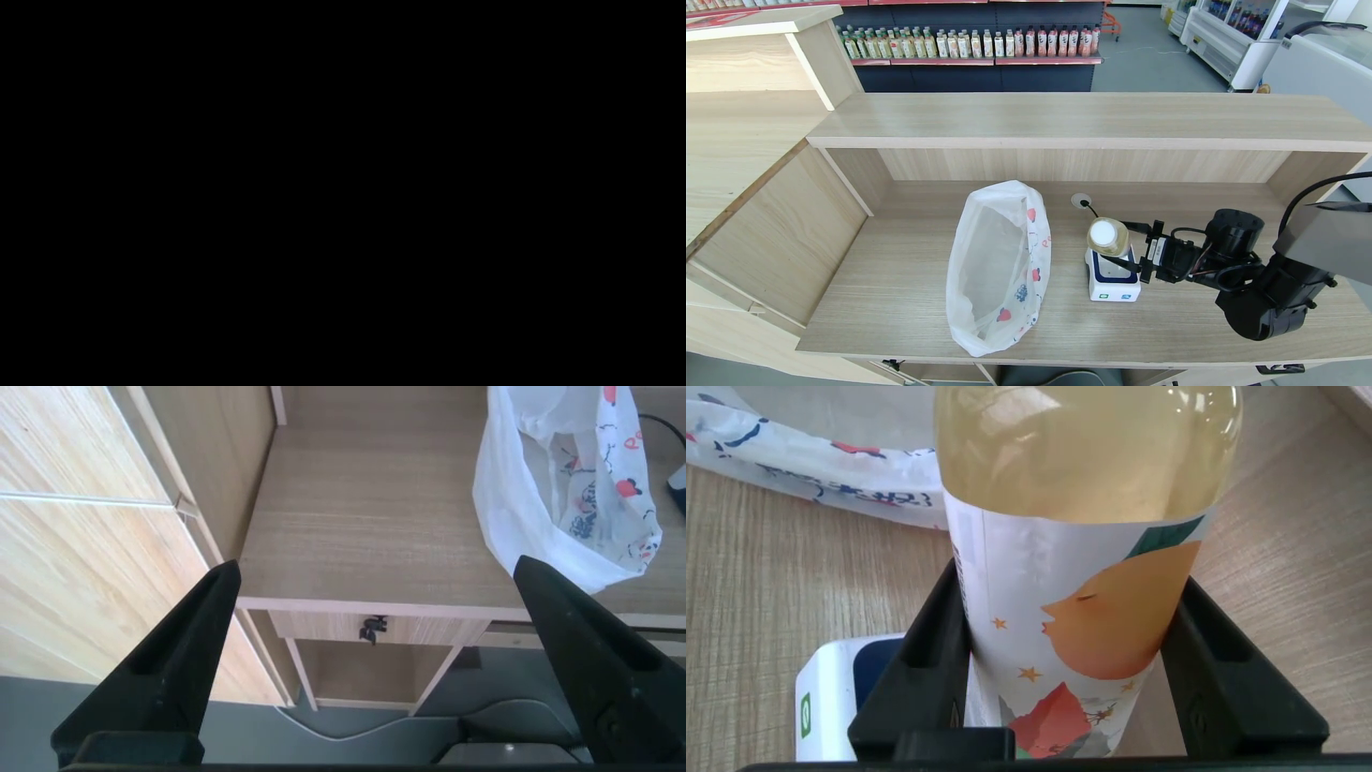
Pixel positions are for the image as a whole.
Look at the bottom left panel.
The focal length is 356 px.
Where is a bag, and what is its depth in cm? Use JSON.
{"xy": [558, 482], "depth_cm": 50.6}
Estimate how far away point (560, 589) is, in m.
0.107
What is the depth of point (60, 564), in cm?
44.1
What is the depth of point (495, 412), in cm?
42.4
